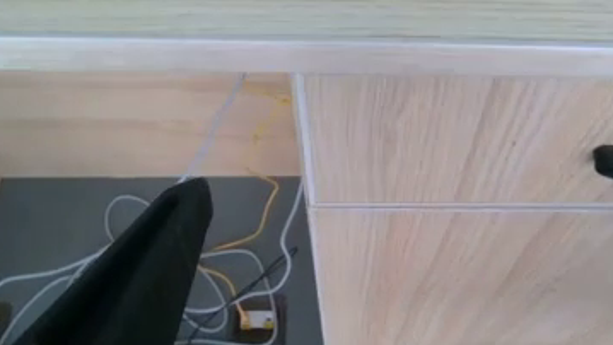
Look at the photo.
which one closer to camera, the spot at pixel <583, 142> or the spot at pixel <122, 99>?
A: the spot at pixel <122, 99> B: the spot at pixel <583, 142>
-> B: the spot at pixel <583, 142>
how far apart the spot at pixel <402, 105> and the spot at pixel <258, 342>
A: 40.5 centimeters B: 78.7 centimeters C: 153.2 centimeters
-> B: 78.7 centimeters
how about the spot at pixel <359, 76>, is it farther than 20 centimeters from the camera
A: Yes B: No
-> A: Yes
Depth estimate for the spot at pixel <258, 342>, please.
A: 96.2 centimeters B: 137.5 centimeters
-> A: 96.2 centimeters
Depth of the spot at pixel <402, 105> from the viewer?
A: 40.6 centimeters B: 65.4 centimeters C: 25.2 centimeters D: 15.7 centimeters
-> C: 25.2 centimeters
